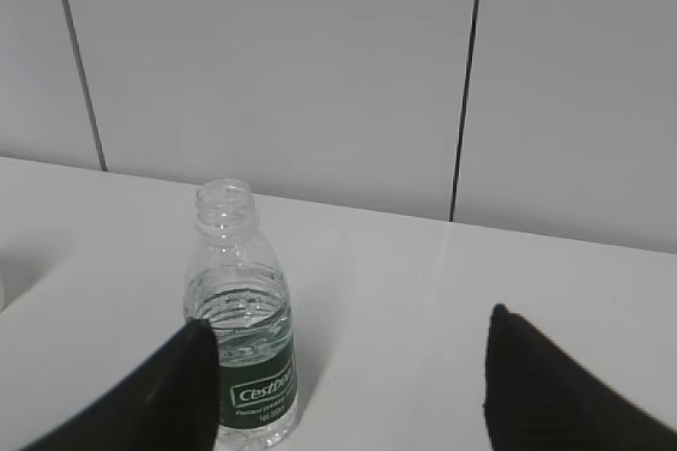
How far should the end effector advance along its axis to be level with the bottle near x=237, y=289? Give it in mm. The approach depth from the fingertips to the bottle near x=237, y=289 is about 180 mm.
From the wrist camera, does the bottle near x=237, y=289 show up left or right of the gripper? Aligning the TCP with the bottle near x=237, y=289 requires a shift to the left.
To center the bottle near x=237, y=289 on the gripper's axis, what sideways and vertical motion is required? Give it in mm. Aligning the claw with the bottle near x=237, y=289 in gripper coordinates takes 60 mm left and 92 mm down.
